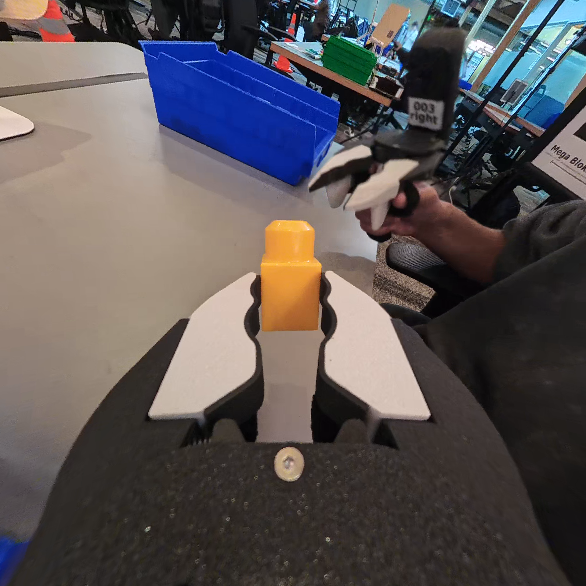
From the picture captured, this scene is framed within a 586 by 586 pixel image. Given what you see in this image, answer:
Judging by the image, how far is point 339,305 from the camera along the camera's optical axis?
0.10 m

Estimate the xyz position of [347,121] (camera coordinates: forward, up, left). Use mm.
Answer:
(3342, 2338, -736)

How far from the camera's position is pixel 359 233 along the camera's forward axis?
1.333ft

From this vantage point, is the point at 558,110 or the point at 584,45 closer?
the point at 584,45

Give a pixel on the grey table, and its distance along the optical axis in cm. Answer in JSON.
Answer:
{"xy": [95, 253], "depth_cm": 23.7}

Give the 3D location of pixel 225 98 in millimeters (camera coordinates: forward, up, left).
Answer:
(364, 288, 100)

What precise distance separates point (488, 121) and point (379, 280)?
9.085 ft

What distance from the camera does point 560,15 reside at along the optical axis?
4.30m

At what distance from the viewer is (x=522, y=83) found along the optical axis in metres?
3.67

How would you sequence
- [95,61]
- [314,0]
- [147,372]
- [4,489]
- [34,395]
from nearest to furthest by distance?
[147,372]
[4,489]
[34,395]
[95,61]
[314,0]

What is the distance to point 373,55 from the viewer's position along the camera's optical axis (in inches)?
51.77

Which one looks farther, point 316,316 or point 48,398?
point 48,398

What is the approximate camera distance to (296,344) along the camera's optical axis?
243mm

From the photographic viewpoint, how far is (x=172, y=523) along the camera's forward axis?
4.1 centimetres

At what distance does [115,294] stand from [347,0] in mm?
6998

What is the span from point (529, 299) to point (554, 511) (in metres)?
0.19

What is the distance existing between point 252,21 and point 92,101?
2.10m

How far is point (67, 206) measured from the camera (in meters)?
0.26
